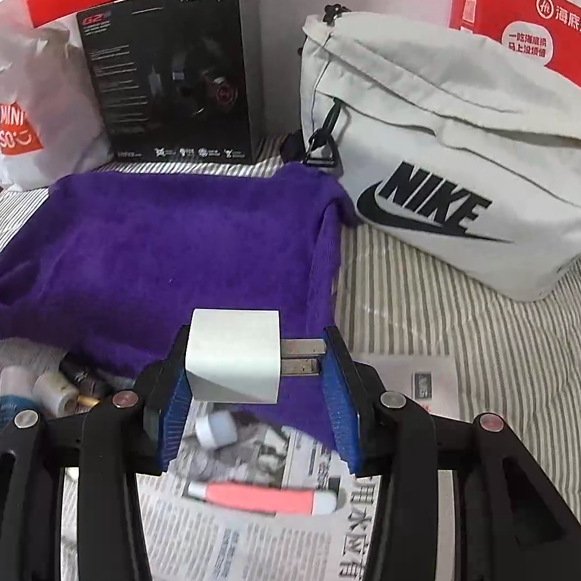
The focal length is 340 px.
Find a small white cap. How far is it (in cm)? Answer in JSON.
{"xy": [216, 431], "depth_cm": 18.5}
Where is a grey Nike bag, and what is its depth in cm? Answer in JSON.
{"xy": [473, 148], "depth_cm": 21.9}
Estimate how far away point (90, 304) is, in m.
0.28
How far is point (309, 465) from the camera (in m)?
0.18
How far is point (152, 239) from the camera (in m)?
0.33
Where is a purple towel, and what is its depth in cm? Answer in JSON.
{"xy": [153, 249], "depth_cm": 32.3}
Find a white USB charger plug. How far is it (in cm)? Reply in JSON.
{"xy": [232, 356], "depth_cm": 9.8}
